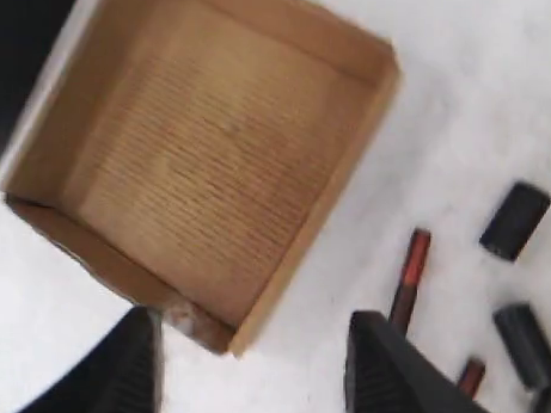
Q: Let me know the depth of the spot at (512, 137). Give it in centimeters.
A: Roughly 24.6 cm.
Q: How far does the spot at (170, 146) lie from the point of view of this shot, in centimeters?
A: Roughly 27.2 cm.
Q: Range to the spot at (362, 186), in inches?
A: Roughly 10.2 in.
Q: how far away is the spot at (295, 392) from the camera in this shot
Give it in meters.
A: Roughly 0.269 m.
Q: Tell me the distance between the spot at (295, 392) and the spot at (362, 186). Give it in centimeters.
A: Roughly 9.7 cm.
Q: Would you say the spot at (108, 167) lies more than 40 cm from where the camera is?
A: No.
